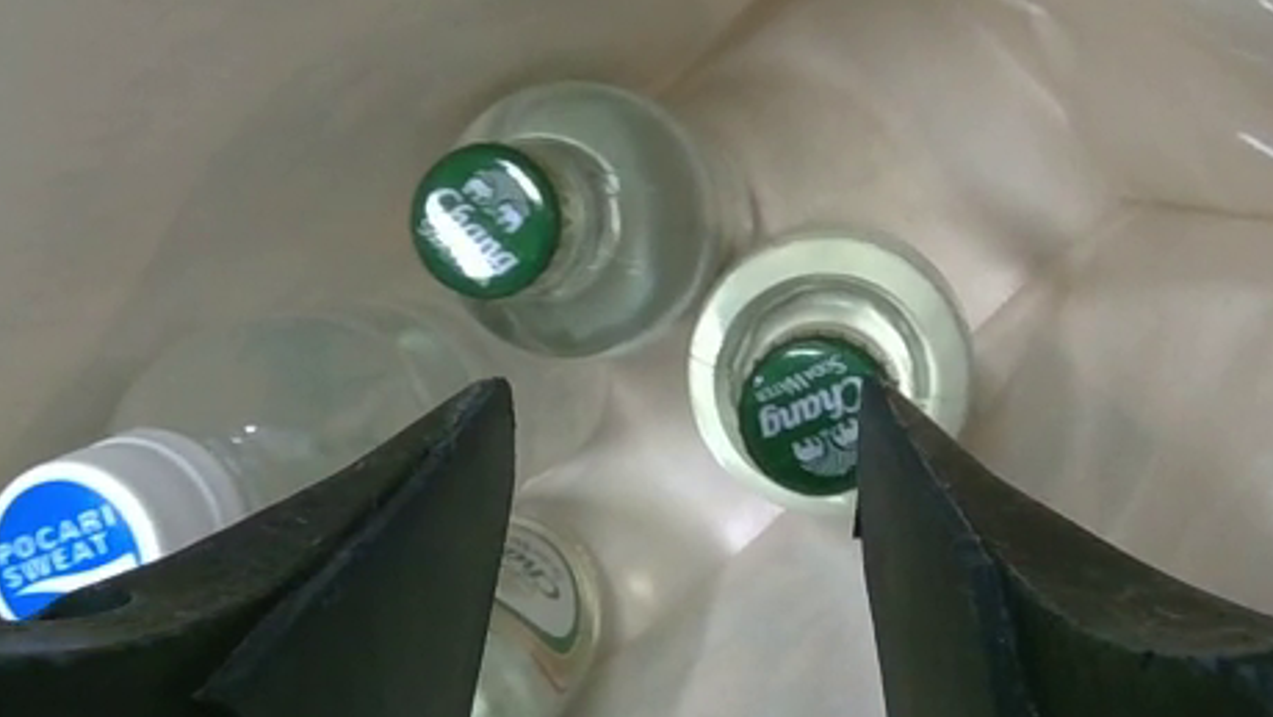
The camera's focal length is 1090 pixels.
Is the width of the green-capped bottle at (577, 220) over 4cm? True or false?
true

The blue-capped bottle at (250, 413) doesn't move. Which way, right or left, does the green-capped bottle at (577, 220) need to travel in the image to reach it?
left

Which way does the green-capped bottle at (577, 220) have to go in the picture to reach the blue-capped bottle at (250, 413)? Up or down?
down

